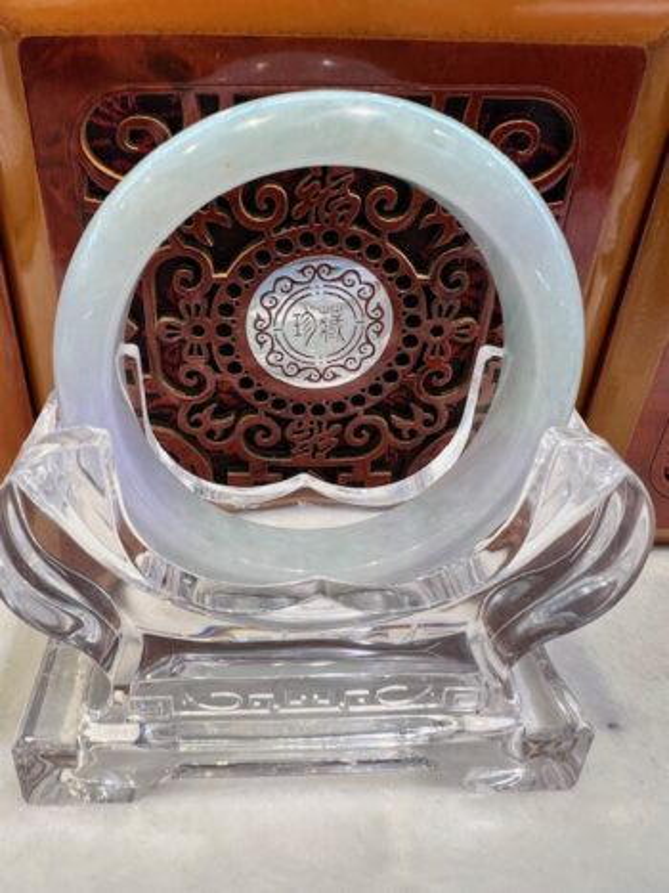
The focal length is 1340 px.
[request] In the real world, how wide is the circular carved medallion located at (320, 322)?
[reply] 2.4 centimetres
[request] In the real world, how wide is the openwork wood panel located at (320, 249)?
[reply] 8.8 centimetres
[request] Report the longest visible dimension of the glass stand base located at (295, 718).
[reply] 8.0 centimetres
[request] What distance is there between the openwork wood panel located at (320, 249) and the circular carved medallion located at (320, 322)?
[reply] 1.2 centimetres
